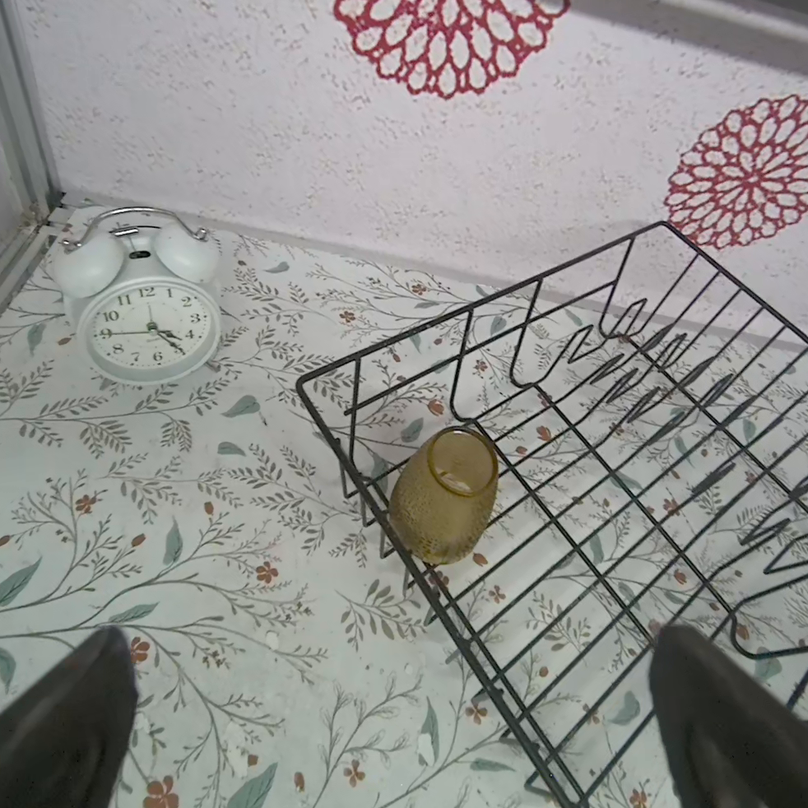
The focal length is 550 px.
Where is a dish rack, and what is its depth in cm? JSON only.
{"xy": [723, 493], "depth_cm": 51.1}
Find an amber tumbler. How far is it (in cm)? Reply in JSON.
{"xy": [443, 493], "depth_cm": 35.0}
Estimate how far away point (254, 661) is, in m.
0.356
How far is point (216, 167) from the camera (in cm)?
55.2
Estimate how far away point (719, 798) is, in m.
0.079
